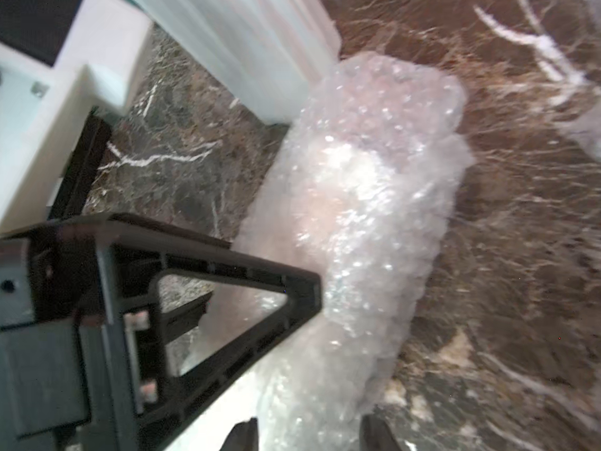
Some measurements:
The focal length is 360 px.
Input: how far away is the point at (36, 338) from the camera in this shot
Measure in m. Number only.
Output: 0.089
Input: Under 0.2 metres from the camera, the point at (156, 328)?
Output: Yes
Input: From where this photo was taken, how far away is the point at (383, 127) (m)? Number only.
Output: 0.143
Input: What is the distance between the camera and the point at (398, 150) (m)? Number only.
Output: 0.139
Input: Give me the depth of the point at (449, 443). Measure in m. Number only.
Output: 0.145
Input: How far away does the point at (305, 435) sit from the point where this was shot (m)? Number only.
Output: 0.135
